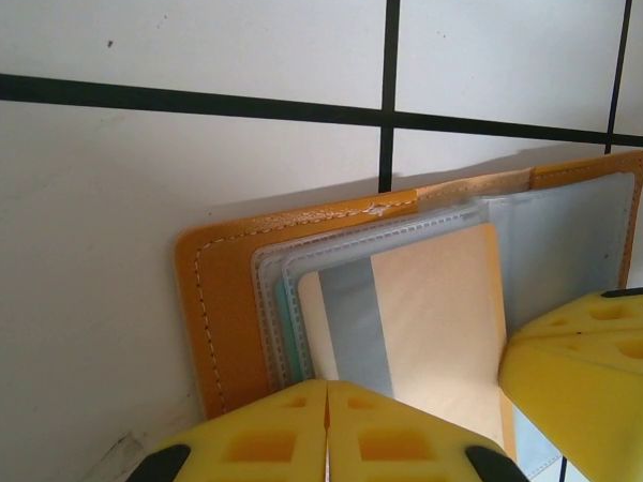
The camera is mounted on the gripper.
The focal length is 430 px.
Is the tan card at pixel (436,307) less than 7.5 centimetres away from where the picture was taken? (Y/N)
N.

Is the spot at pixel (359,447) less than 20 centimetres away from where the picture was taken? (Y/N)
Y.

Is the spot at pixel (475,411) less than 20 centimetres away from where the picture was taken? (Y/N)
Y.

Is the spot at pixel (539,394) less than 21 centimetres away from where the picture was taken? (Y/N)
Y.

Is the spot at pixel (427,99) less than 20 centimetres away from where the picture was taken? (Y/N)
Y.

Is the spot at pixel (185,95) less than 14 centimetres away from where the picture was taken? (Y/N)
Y.

